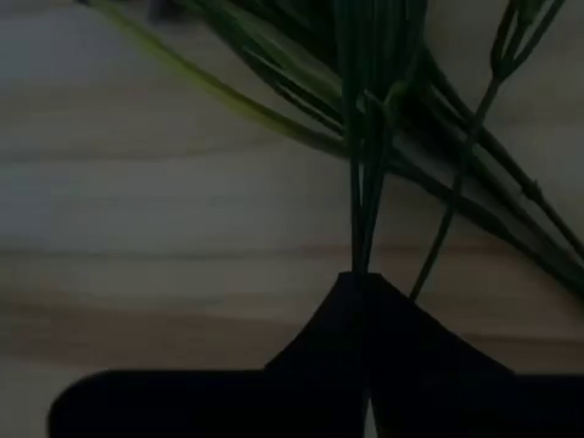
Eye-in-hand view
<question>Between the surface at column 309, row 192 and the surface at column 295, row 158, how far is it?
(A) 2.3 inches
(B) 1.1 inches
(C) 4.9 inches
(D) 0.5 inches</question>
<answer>(D) 0.5 inches</answer>
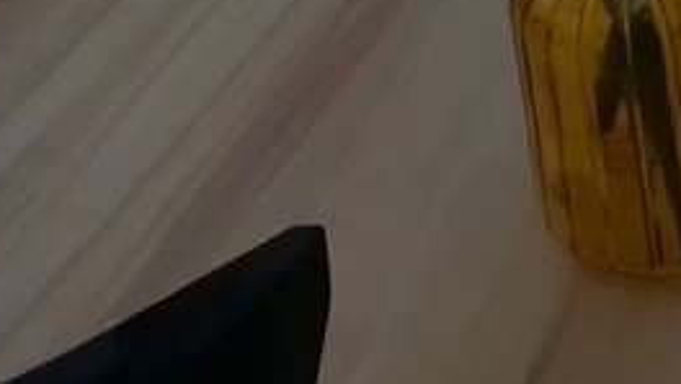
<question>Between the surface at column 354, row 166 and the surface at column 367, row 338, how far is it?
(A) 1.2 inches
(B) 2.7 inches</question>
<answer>(B) 2.7 inches</answer>
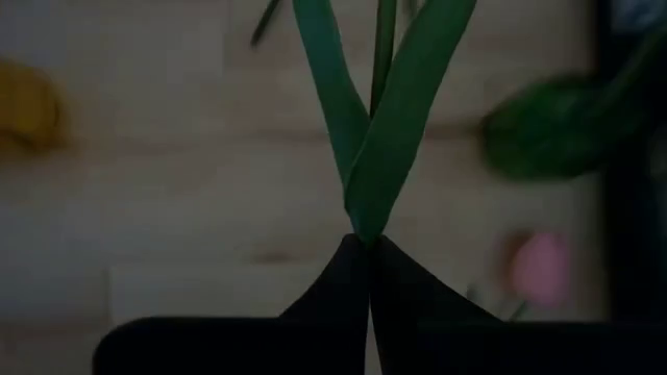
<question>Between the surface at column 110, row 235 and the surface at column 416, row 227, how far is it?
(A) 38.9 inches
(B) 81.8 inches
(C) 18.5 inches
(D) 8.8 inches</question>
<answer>(D) 8.8 inches</answer>
